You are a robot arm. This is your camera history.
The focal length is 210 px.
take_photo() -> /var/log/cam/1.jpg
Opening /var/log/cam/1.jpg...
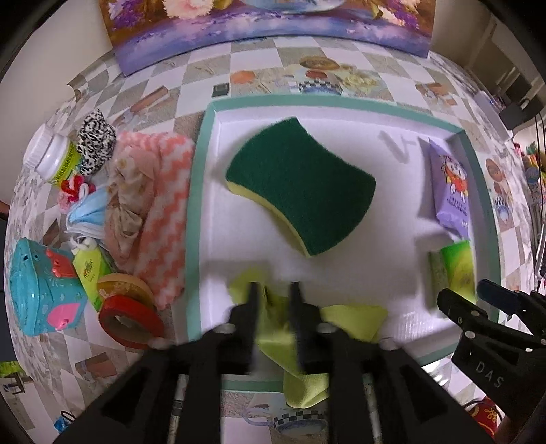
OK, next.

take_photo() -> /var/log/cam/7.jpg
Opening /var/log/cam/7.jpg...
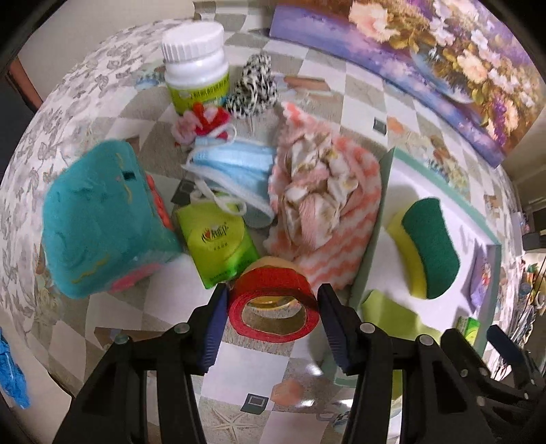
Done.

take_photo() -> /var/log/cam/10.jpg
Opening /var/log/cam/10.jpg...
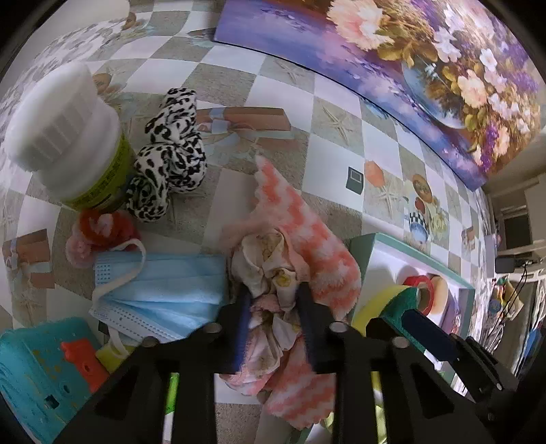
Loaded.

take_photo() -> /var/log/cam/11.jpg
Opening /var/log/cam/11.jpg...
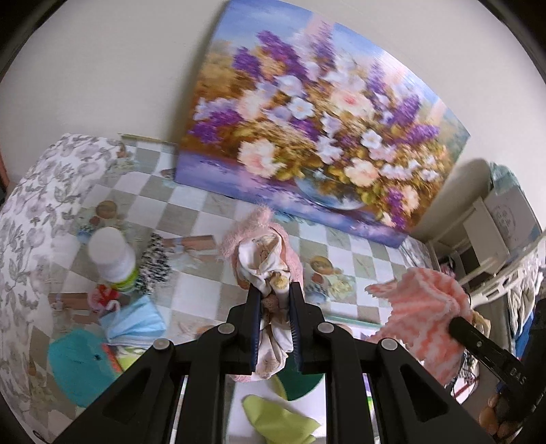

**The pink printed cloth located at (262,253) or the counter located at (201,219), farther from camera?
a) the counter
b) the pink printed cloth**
a

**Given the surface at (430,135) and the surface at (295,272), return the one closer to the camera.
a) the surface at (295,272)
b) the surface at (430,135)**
a

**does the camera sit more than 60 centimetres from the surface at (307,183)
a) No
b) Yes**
a

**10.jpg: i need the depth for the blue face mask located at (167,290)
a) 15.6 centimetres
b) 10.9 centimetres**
b

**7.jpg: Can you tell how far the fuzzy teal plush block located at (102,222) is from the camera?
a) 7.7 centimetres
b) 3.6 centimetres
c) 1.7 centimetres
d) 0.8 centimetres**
a

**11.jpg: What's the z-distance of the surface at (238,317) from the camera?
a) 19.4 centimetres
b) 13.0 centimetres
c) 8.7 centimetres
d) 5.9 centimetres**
c

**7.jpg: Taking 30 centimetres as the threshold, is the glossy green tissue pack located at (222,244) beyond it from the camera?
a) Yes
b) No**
b

